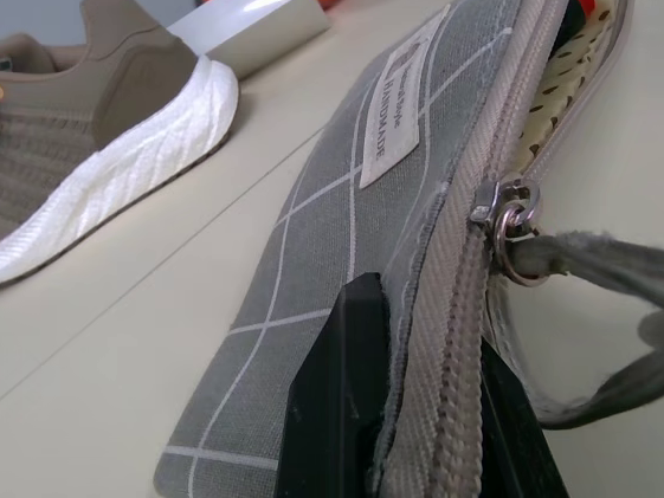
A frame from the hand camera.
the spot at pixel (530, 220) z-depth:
2.8in
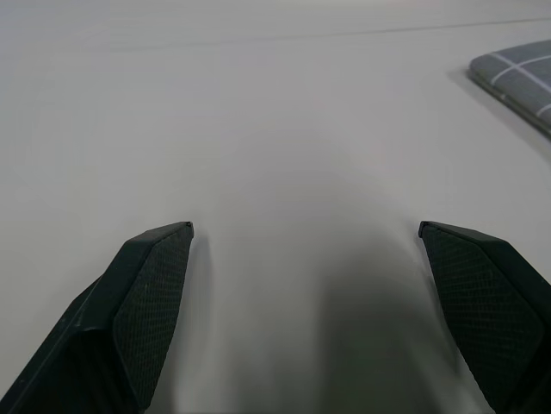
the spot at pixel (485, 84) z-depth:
7.4in
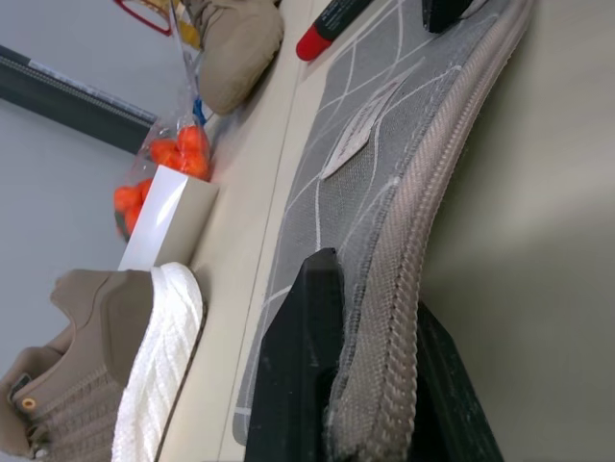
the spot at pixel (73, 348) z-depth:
10.5in
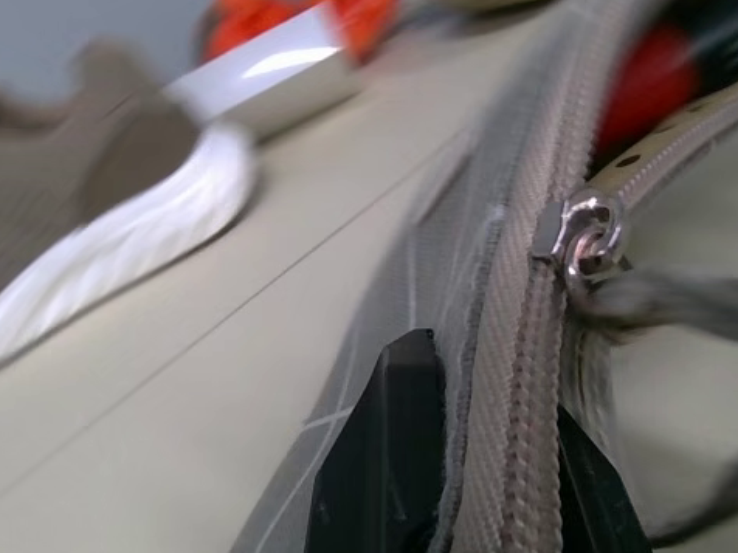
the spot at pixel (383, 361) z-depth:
2.9in
